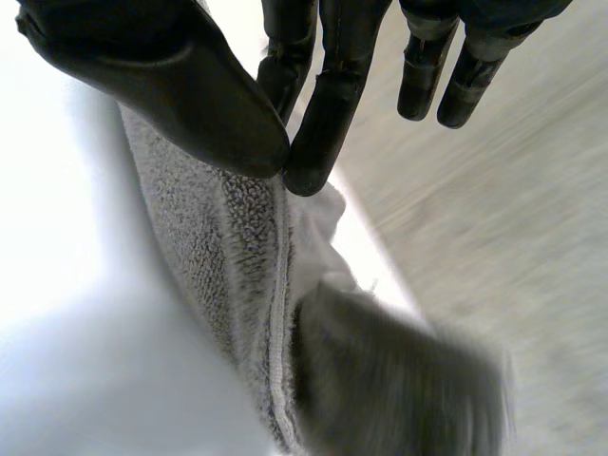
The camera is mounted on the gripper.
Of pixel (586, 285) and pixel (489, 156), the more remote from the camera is pixel (489, 156).
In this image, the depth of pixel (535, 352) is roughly 22.0 in.
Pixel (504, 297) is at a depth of 23.3 in.
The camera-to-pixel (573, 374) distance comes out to 20.9 in.
